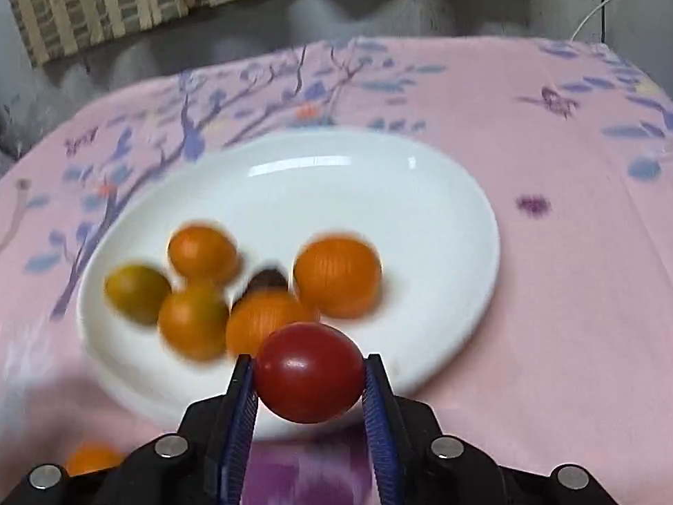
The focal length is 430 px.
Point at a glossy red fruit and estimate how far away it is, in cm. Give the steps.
Position in the image: (309, 370)
Edges: (253, 373), (364, 373)
Apparent size = 364 - 253 = 111 px
True size: about 3.0 cm
Depth = focal length * true size / apparent size = 430 * 3.0 / 111 = 11.6 cm
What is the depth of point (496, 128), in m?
0.35
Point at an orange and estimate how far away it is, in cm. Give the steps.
Position in the image: (336, 273)
Edges: (293, 276), (381, 276)
Apparent size = 381 - 293 = 88 px
True size: about 4.3 cm
Depth = focal length * true size / apparent size = 430 * 4.3 / 88 = 21.0 cm
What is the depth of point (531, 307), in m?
0.20
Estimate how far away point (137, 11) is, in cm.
84.1
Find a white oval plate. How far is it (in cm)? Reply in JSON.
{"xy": [279, 190], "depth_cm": 31.9}
